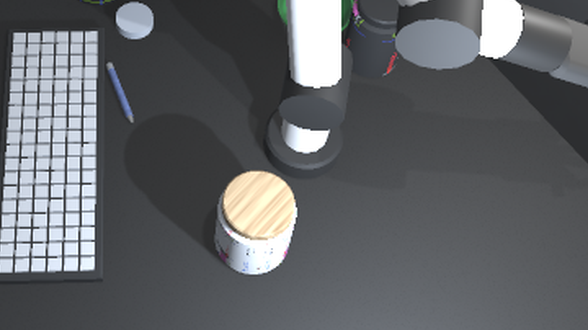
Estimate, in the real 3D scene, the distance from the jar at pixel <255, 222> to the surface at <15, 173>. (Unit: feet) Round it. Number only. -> 1
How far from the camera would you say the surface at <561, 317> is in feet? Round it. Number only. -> 4
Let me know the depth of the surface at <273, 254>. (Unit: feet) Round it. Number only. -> 4
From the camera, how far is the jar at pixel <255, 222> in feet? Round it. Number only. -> 4
